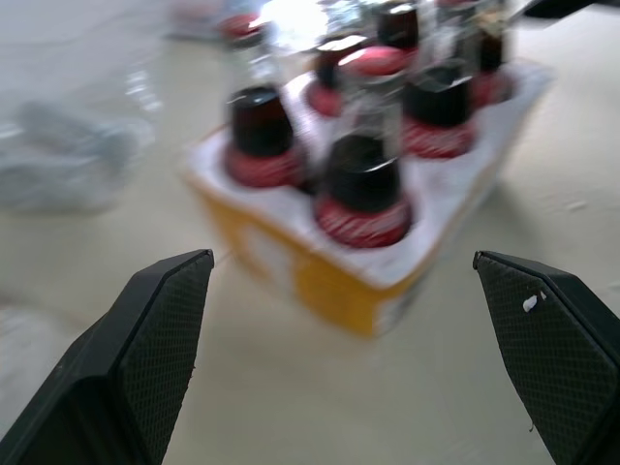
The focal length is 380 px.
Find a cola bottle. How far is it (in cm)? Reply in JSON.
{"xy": [362, 203], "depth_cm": 19.3}
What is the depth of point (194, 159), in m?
0.248
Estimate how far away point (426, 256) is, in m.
0.198
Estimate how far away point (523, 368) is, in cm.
8.0
